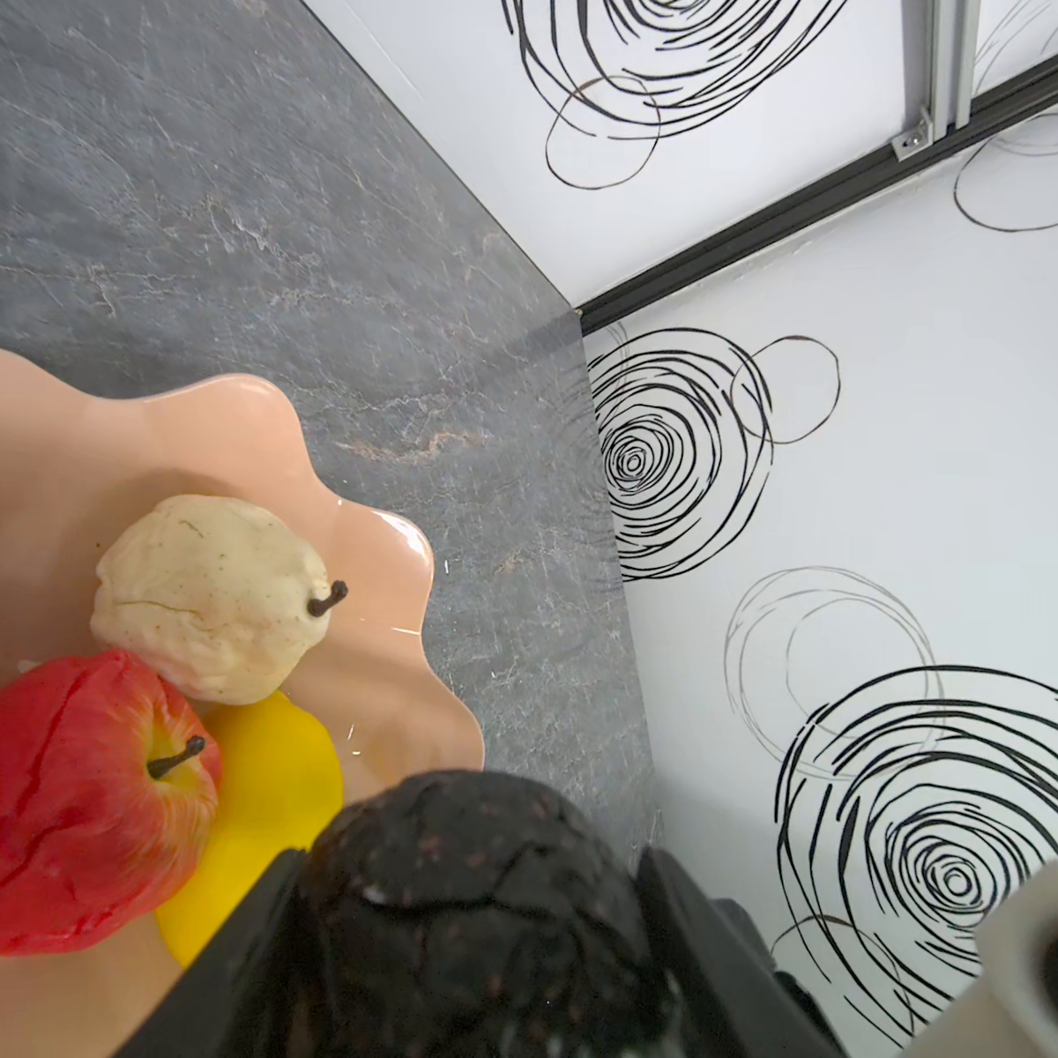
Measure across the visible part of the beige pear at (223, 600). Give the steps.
Real size ≈ 7.2 cm
Edges: (120, 537), (305, 650)
Size in the image = sqrt((305 - 120)^2 + (650 - 537)^2) = 217 px
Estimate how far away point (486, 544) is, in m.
0.463
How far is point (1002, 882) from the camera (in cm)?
51.0
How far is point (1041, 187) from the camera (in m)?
0.588
